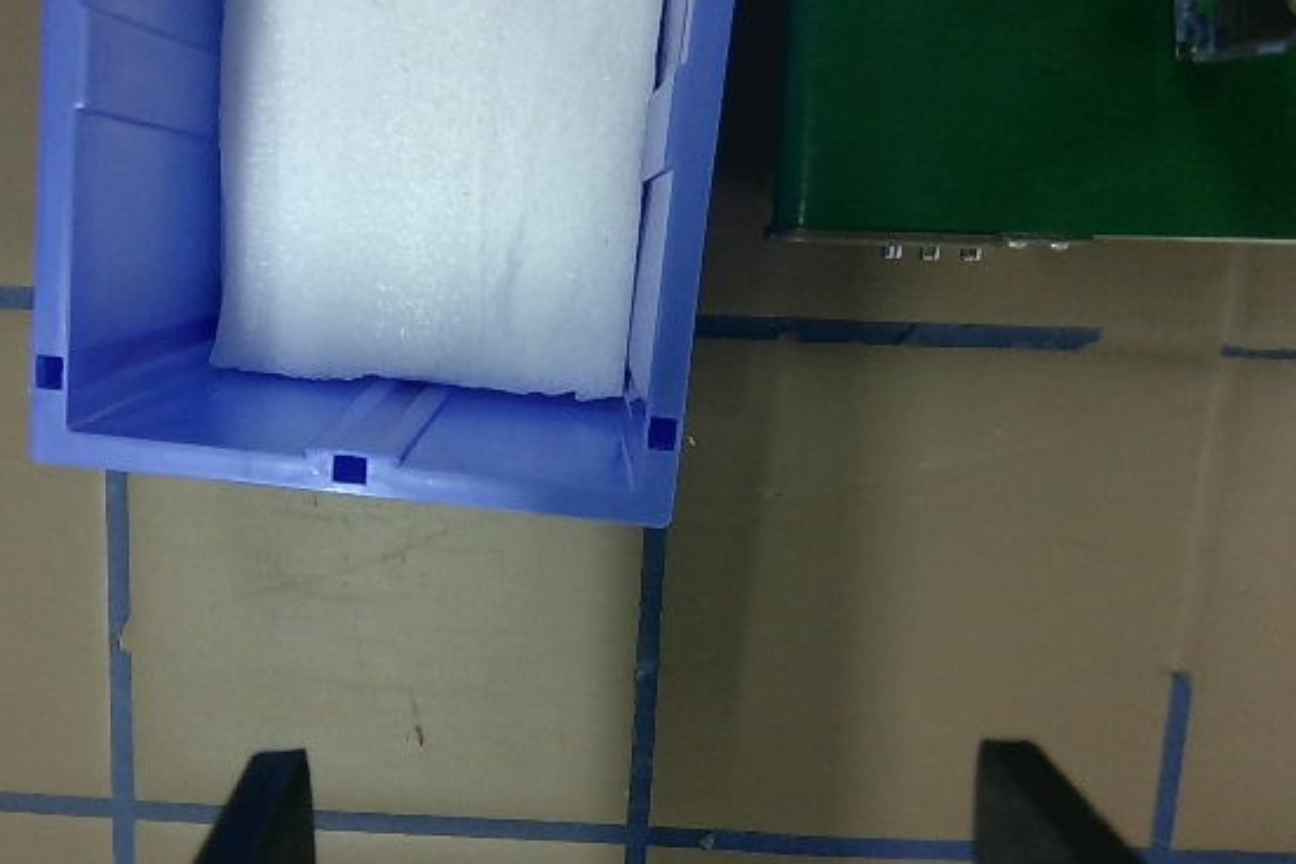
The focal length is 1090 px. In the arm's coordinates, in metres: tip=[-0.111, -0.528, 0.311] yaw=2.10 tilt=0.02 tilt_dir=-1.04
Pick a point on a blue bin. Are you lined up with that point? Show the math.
Blue bin: at (130, 393)
Going straight down, the gripper lands at: (605, 505)
Gap right in the picture ≈ -0.161 m
Gap up in the picture ≈ 0.034 m
Picture right, in the arm's axes = (cos(yaw), sin(yaw)) = (cos(2.10), sin(2.10)) = (-0.505, 0.863)
Picture up, in the arm's axes = (-sin(yaw), cos(yaw)) = (-0.863, -0.505)
Move = gap right * picture right + gap up * picture up = -0.161 * (-0.505, 0.863) + 0.034 * (-0.863, -0.505) = (0.052, -0.156) m
New position = tip + move = (-0.111, -0.528) + (0.052, -0.156) = (-0.059, -0.684) m
Length of the move = sqrt(0.052^2 + (-0.156)^2) = 0.164 m
Lined up (within 0.02 m)? 0.164 >= 0.02, so no
